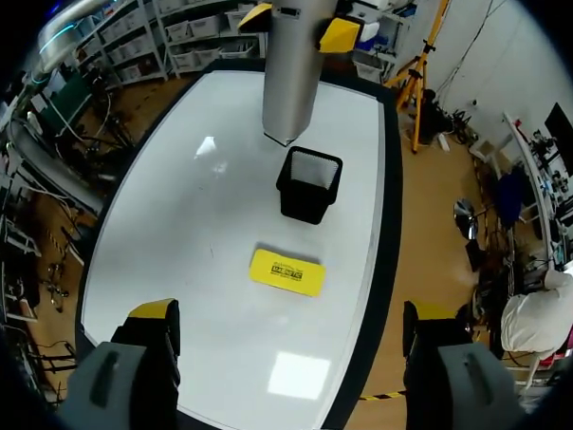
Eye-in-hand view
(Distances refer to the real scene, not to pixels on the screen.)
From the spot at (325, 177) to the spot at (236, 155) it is 19.2cm.
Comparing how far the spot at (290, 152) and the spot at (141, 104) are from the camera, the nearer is the spot at (290, 152).
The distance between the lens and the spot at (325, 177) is 32.2cm.
